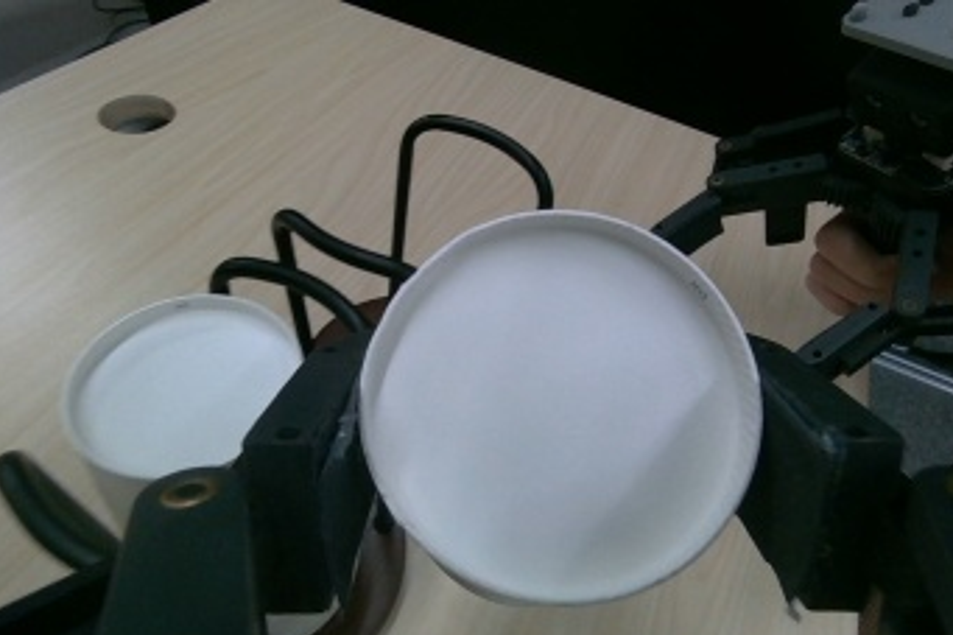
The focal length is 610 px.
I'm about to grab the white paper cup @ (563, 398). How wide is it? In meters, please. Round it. I'd put it at 0.05 m.
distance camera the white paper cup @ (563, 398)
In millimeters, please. Its depth is about 82 mm.
